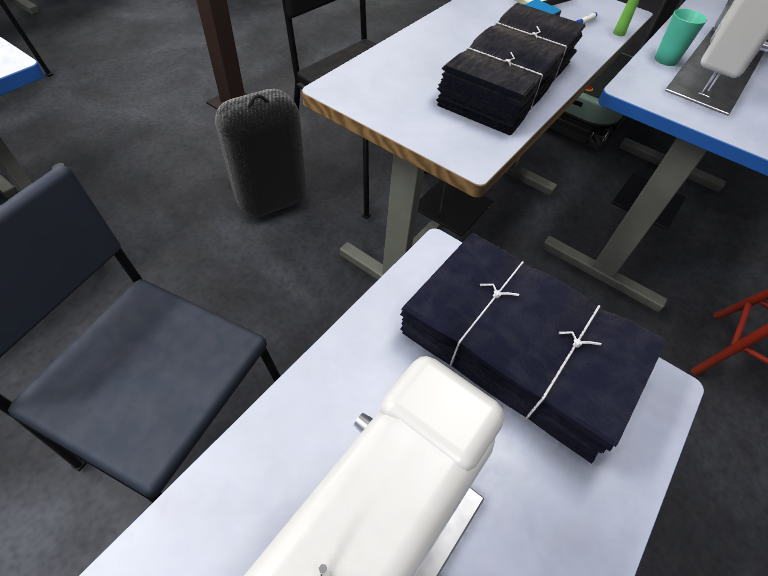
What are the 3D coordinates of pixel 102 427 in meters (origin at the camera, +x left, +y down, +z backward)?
(0.578, 0.287, -0.971)

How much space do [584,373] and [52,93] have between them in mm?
2876

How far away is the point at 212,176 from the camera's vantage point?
7.019 feet

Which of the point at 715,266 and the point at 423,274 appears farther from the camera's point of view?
the point at 715,266

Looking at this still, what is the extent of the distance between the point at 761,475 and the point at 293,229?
1.84m

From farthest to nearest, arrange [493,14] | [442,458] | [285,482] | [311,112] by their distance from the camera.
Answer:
[311,112]
[493,14]
[285,482]
[442,458]

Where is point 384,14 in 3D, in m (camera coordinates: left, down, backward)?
(-0.003, -1.833, -3.169)

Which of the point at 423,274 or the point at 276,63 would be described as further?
the point at 276,63

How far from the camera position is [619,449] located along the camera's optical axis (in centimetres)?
73.1

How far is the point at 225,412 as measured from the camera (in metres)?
1.50

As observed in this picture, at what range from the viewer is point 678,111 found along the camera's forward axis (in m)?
1.30

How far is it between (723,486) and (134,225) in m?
2.30

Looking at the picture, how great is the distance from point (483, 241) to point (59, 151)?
2205 millimetres

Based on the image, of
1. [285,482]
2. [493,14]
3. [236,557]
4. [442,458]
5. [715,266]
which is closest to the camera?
[442,458]

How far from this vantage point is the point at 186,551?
2.020 feet

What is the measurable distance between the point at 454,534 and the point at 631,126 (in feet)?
8.54

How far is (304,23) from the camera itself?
3029mm

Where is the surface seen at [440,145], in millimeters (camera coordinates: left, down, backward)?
(-137, -346, -1149)

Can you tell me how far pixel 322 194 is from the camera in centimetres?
211.4

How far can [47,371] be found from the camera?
1.03 m

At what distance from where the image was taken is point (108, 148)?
7.246 feet

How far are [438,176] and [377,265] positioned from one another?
742mm

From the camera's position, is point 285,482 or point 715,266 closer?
point 285,482
